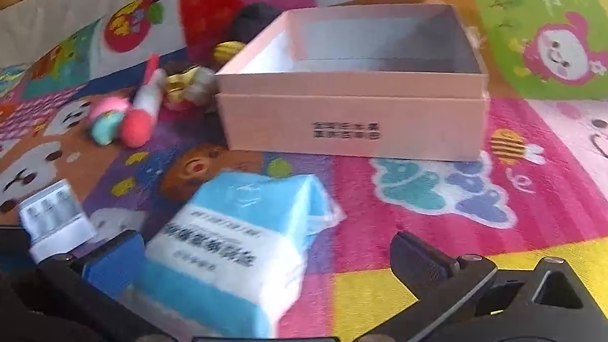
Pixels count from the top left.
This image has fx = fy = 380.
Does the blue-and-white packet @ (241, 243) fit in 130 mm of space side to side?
yep
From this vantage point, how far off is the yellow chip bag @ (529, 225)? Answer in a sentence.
I don't see the yellow chip bag anywhere in the frame.
